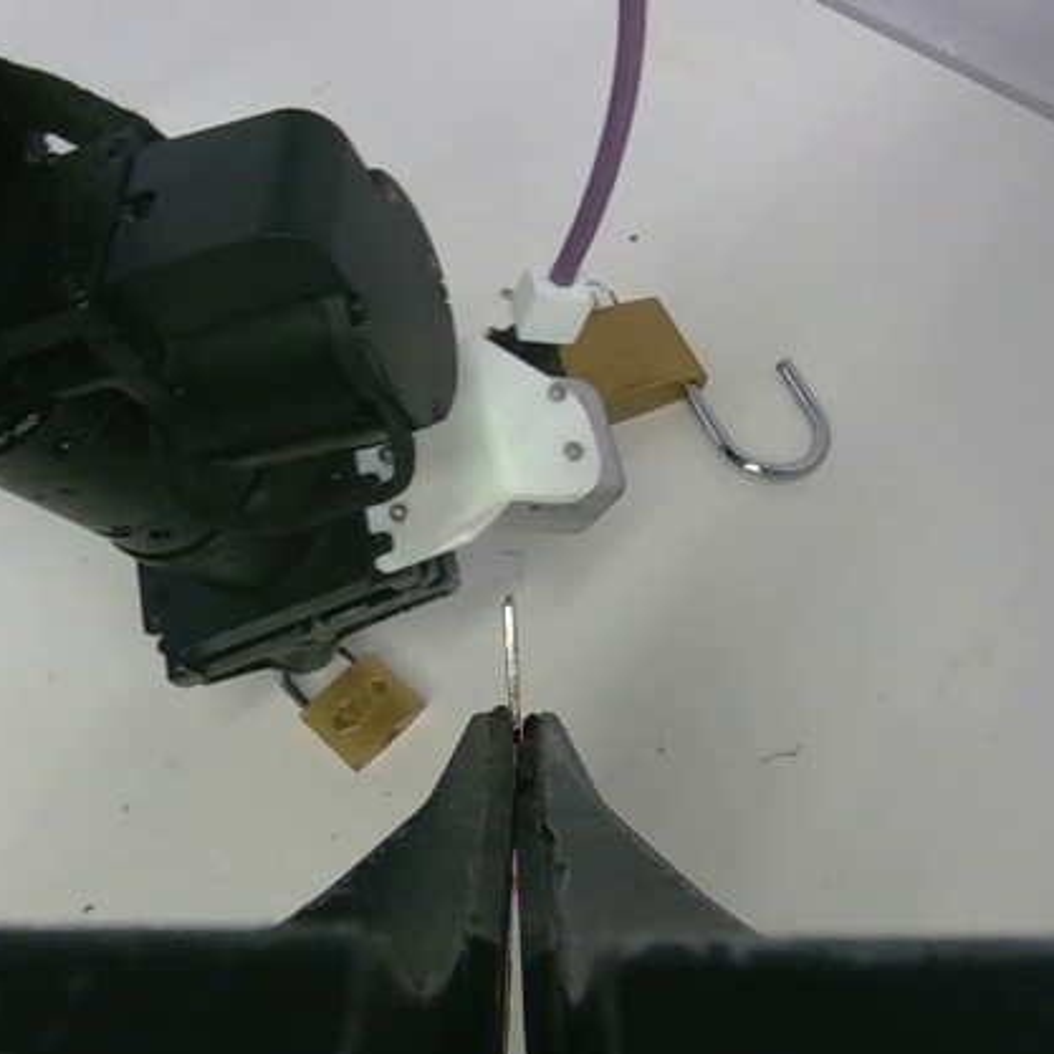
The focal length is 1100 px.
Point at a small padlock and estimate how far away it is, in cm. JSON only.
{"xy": [365, 708], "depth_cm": 41.8}
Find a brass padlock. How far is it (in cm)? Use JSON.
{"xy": [633, 355], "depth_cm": 48.9}
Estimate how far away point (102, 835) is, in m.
0.406
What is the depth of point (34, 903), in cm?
39.5
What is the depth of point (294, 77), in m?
0.595
